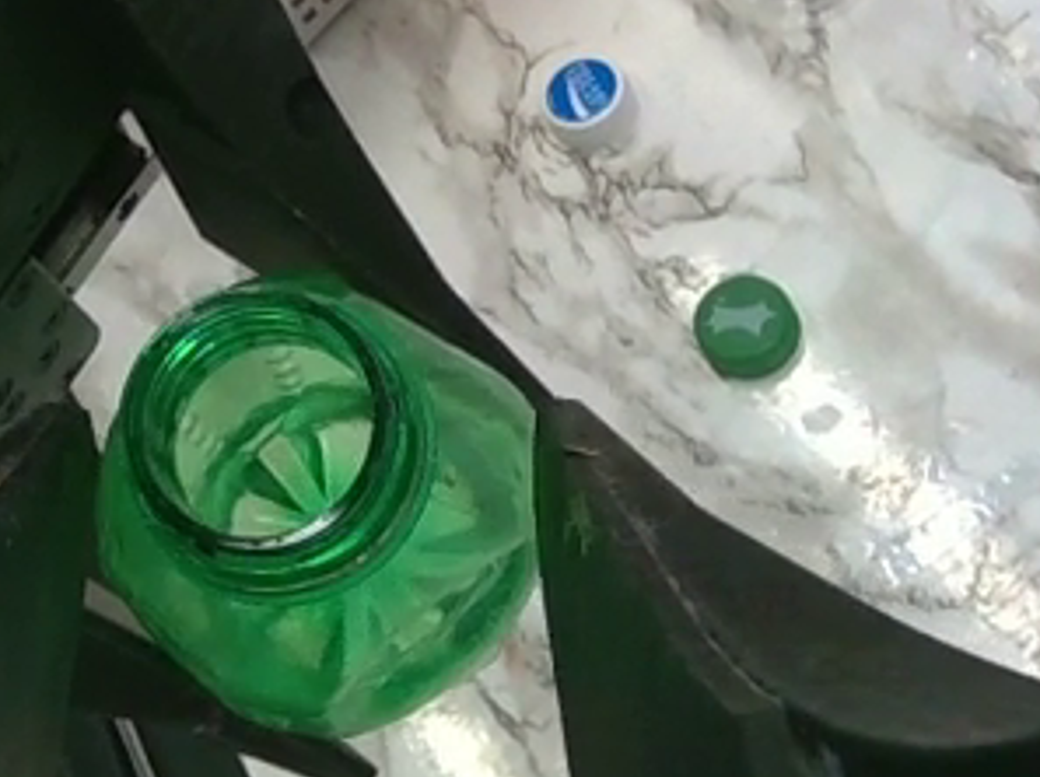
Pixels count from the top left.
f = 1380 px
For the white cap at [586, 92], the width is 2.9cm.
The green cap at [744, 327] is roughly 2.8cm across.
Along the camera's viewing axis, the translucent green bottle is 13.4cm out.
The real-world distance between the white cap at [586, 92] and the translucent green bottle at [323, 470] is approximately 34.4cm.
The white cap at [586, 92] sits 46.1cm from the camera.
